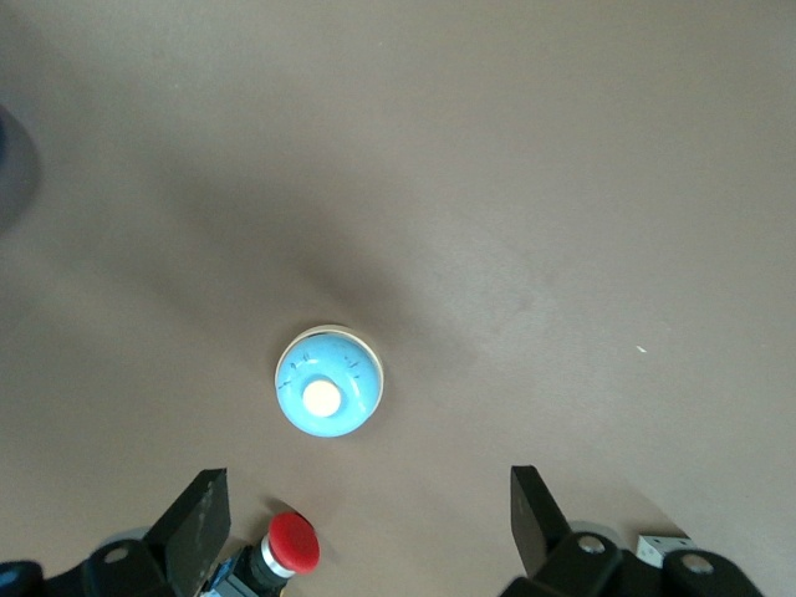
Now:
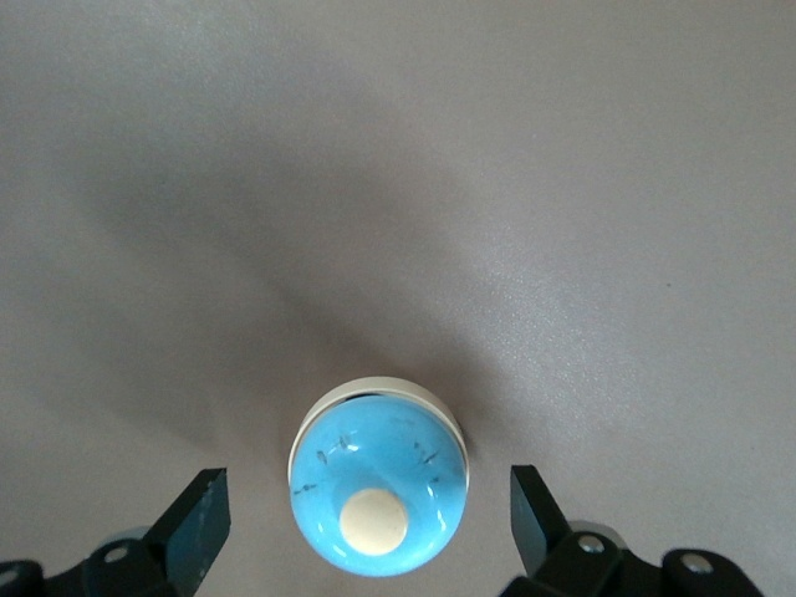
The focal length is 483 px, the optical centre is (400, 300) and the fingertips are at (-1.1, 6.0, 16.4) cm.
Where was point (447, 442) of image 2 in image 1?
[365, 358]
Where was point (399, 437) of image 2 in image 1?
[337, 354]
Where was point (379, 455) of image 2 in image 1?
[325, 364]
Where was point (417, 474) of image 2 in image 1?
[346, 373]
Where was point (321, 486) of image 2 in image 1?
[293, 382]
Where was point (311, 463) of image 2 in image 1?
[288, 370]
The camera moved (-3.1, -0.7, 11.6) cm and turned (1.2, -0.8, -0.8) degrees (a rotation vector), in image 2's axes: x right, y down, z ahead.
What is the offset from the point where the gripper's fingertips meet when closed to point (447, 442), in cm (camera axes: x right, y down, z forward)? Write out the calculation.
Match in image 1: (365, 358)
Lens distortion: small
Without the rotation = (365, 358) rotated by (-1.2, 0.8, 0.8) degrees = (371, 368)
Disparity in x = 371 - 447 = -76 px
Pixels from centre = 371 - 400 = -29 px
Depth = (focal length * move right - pixels from centre * move ahead) / disparity = (483 * (-3.1) - (-29) * 11.6) / (-76) = (-1497.3 - (-336.4)) / (-76) = -1160.9 / (-76) = 15.3 cm
Right of the camera = (x - centre x) * depth / focal length = (447 - 400) * 15.3 / 483 = 1.5 cm
Down from the camera = (y - centre y) * depth / focal length = (442 - 300) * 15.3 / 483 = 4.5 cm
Offset = (right, down, depth) - fingertips = (1.5, 4.5, 15.3) - (-1.1, 6.0, 16.4) = (2.6, -1.5, -1.1) cm
Would closing now pinch that exact spot? maybe
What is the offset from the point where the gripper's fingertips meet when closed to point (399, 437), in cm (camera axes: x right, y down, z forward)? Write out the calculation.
Match in image 1: (337, 354)
Lens distortion: small
Without the rotation = (337, 354) rotated by (-1.2, 0.8, 0.8) degrees = (343, 363)
Disparity in y = 363 - 437 = -74 px
Pixels from centre = 363 - 300 = 63 px
Depth = (focal length * move down - pixels from centre * move ahead) / disparity = (483 * (-0.7) - 63 * 11.6) / (-74) = (-338.1 - 730.8) / (-74) = -1068.9 / (-74) = 14.4 cm
Right of the camera = (x - centre x) * depth / focal length = (399 - 400) * 14.4 / 483 = 0.0 cm
Down from the camera = (y - centre y) * depth / focal length = (437 - 300) * 14.4 / 483 = 4.1 cm
Offset = (right, down, depth) - fingertips = (0.0, 4.1, 14.4) - (-1.1, 6.0, 16.4) = (1.1, -1.9, -2.0) cm
Would closing now pinch that exact spot? no
